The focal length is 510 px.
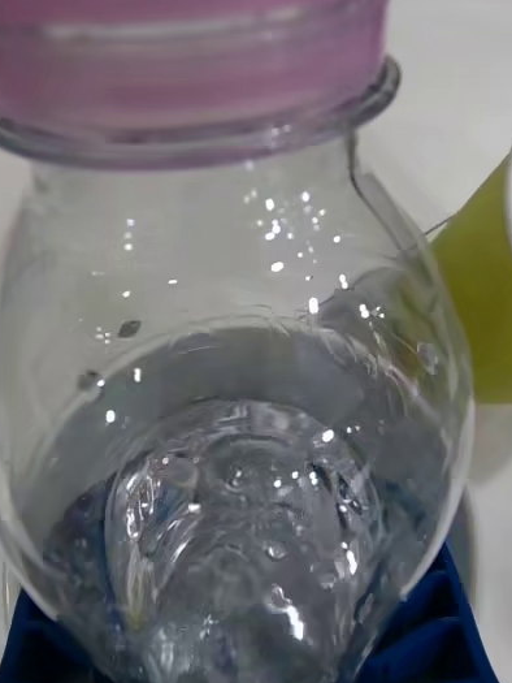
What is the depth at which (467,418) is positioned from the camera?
478 millimetres

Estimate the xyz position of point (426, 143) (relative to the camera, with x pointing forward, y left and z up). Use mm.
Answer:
(548, -187, 216)

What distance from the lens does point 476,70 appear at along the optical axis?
1.909ft

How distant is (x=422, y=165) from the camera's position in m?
0.54

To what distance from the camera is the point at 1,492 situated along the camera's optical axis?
1.399 feet

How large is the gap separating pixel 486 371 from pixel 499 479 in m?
0.15

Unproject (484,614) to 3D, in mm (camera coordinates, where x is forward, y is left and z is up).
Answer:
(450, -196, -234)

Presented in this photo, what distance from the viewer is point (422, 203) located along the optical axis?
529 mm

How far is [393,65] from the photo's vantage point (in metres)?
0.57

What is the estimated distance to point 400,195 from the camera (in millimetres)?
528

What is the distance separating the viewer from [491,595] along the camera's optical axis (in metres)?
0.46

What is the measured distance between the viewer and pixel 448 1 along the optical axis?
1.972ft

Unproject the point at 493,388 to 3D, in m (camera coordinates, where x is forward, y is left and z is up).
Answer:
(0.399, -0.184, -0.036)
